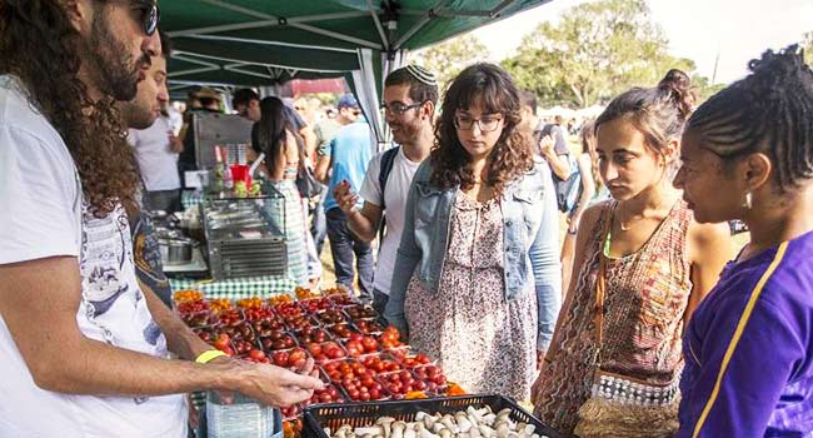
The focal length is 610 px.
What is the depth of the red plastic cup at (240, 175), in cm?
491.0
